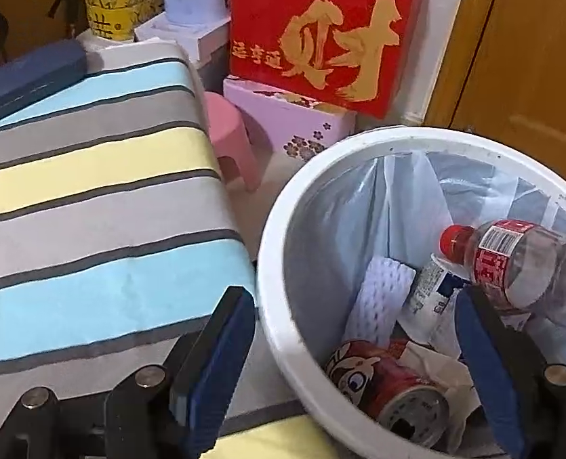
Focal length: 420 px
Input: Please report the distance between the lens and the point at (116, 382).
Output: approximately 17.2 centimetres
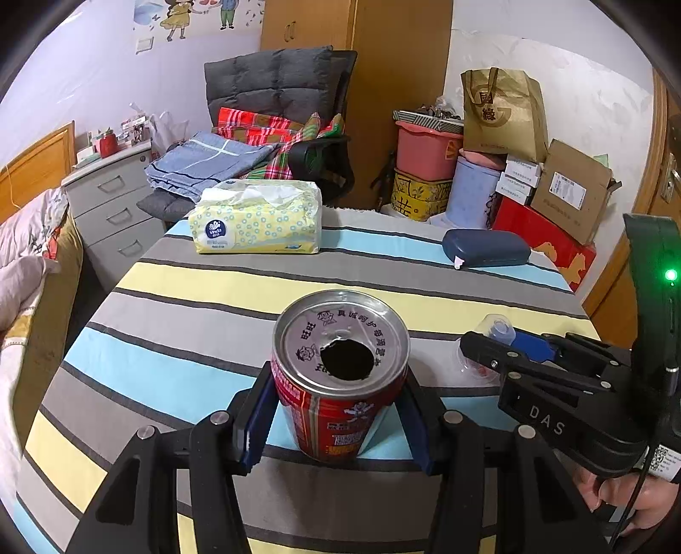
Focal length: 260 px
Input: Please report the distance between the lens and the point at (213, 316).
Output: approximately 19.2 centimetres
